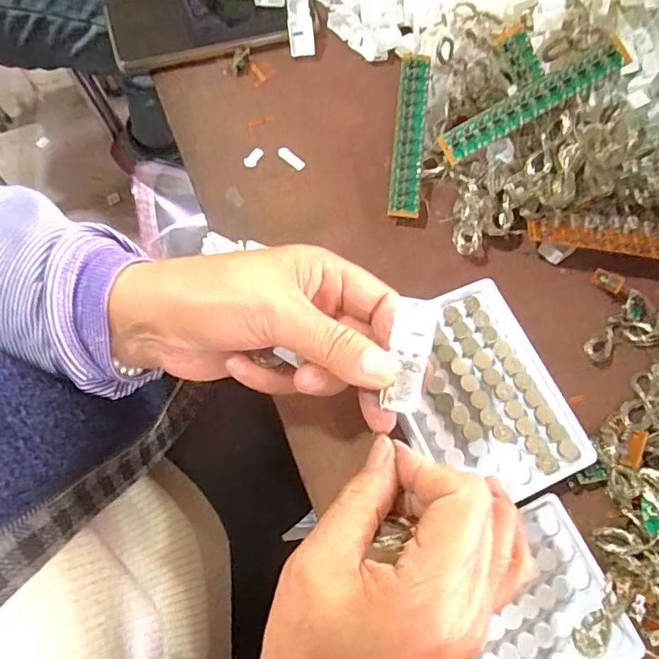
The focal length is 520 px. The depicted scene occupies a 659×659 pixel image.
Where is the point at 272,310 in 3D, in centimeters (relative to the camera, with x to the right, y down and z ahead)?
(-2.5, -0.8, 23.0)

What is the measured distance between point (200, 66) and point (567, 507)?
0.42m

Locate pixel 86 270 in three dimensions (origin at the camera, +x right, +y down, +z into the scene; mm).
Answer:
(-115, -28, 246)

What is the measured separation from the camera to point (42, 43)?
0.71 m

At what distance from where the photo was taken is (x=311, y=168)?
1.303 feet

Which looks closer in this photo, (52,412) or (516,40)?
(52,412)

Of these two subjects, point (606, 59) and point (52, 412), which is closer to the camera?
point (52, 412)

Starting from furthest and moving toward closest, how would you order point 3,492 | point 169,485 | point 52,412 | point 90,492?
point 169,485 → point 90,492 → point 52,412 → point 3,492

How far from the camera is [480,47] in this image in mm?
387

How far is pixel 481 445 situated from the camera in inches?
12.19

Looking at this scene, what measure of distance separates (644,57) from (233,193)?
32.9cm

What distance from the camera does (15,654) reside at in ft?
0.71

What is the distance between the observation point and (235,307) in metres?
0.23

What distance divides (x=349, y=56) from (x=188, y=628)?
0.46m

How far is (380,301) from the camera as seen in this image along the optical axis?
0.862ft

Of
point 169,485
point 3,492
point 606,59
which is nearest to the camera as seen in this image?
point 3,492

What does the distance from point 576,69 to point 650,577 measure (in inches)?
12.37

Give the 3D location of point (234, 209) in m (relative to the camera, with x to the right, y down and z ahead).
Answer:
(-0.069, -0.087, 0.377)

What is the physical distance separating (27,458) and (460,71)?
38.3 cm

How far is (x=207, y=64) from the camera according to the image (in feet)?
1.39

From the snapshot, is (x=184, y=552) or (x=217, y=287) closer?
(x=217, y=287)

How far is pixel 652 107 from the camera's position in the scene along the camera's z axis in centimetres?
40.4

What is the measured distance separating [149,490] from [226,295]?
0.22 meters
